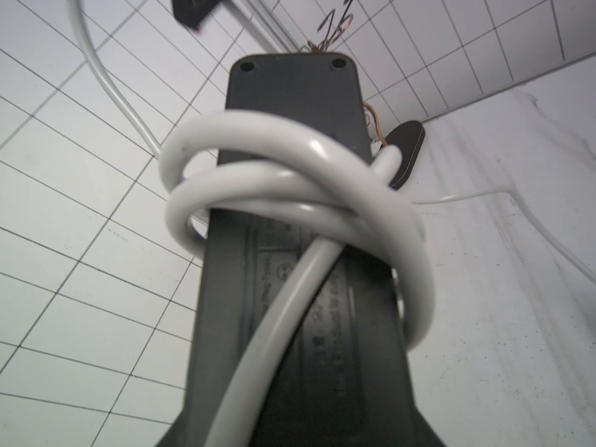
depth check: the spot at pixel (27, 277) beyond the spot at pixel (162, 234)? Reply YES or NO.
NO

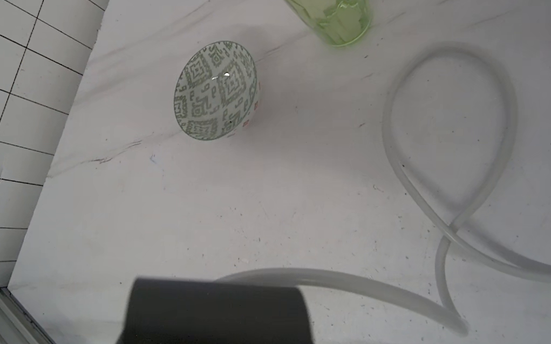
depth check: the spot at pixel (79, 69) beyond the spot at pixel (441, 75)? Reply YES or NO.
YES

